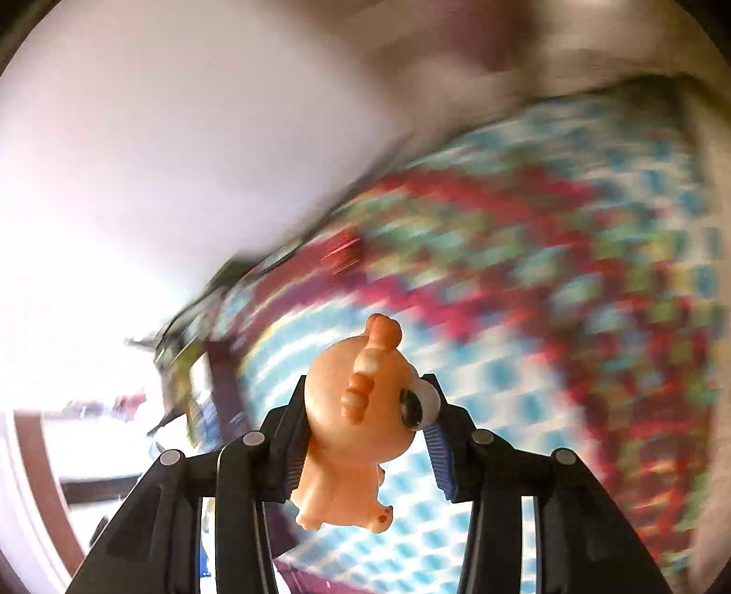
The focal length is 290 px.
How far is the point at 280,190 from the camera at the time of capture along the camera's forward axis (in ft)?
0.79

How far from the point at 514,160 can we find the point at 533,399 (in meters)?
0.17

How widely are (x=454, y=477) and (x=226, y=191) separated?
252mm

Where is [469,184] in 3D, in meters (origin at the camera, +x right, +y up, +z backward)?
(0.078, 0.086, -0.200)

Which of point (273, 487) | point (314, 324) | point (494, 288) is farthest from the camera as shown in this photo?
point (314, 324)

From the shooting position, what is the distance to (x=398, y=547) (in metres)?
0.20

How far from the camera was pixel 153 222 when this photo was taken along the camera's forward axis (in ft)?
0.70

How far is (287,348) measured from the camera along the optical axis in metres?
0.30

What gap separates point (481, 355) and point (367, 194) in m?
0.17

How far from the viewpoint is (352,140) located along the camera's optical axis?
0.675ft

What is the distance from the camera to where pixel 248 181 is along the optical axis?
0.22 meters

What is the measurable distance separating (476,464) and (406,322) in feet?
0.53

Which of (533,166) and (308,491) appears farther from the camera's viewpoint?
(533,166)

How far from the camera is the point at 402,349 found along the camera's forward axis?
0.22 metres

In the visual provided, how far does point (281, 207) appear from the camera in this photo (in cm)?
26.1

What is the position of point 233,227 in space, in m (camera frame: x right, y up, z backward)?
(-0.132, 0.071, -0.266)

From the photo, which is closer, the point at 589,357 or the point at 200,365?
the point at 589,357

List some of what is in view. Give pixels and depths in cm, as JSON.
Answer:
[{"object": "orange toy animal", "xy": [363, 422], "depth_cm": 7.8}, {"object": "blurred dotted cloth", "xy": [533, 319], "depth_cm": 16.6}]
